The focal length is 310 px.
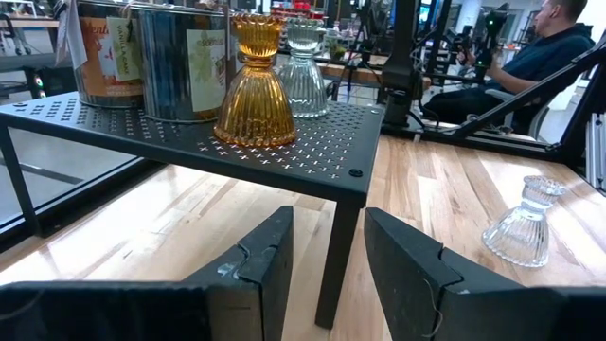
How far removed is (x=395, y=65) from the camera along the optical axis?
64.4 centimetres

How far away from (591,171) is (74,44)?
0.814m

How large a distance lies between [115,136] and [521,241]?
42.6 cm

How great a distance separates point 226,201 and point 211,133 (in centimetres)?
17.3

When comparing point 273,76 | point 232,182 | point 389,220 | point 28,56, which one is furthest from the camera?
point 28,56

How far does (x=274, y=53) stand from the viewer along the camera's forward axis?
0.766ft

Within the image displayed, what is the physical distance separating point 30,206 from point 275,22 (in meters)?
0.306

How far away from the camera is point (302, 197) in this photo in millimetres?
430

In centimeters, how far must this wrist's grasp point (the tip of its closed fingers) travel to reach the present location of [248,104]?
15.1

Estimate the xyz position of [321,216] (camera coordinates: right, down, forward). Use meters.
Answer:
(0.021, 0.054, 0.394)

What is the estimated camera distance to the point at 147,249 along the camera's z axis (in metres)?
0.315

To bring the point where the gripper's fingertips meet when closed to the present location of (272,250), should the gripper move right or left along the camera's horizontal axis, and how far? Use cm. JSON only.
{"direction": "left", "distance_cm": 1.8}

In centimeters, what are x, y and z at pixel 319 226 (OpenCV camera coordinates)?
(1.8, 6.5, 37.5)

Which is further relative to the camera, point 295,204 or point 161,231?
point 295,204

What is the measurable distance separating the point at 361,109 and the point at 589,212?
1.345ft

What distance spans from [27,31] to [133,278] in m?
4.488

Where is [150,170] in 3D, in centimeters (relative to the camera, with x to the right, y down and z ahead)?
(-23.5, -0.4, 46.3)

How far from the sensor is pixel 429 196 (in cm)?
46.7

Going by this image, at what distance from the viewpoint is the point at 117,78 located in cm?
27.7

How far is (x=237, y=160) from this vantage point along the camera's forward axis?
21.0 centimetres

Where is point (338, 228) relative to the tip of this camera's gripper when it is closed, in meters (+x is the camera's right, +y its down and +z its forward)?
(0.012, 0.018, 0.098)

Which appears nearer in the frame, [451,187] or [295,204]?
[295,204]

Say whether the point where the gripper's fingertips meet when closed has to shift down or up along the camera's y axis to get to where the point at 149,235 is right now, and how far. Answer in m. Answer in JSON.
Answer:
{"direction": "down", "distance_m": 0.048}

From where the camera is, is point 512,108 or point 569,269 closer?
point 569,269

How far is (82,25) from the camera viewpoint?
25.3 centimetres

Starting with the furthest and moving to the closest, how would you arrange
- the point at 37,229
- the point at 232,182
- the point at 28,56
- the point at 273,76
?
the point at 28,56
the point at 232,182
the point at 37,229
the point at 273,76

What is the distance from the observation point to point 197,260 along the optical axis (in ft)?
1.009
